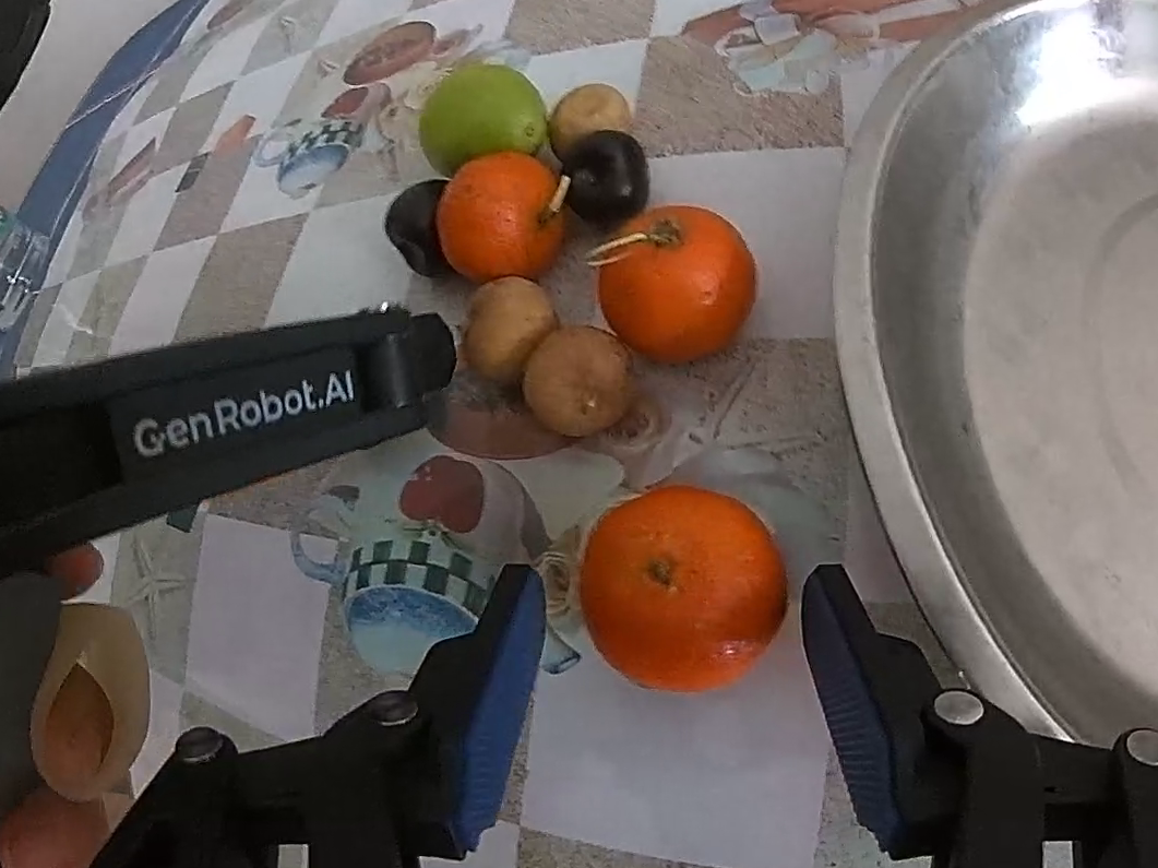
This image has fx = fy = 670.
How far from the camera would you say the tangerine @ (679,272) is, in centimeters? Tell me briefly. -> The distance from the camera to the tangerine @ (679,272) is 13.9 centimeters.
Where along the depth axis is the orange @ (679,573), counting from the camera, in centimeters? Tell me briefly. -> From where the picture was taken, the orange @ (679,573) is about 11.3 centimeters away.
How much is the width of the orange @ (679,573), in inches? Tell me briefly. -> The physical width of the orange @ (679,573) comes out to 1.5 inches.
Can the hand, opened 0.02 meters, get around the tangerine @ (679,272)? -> no
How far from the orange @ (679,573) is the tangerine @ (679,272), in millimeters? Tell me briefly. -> The segment joining the tangerine @ (679,272) and the orange @ (679,573) has a length of 63 millimeters.
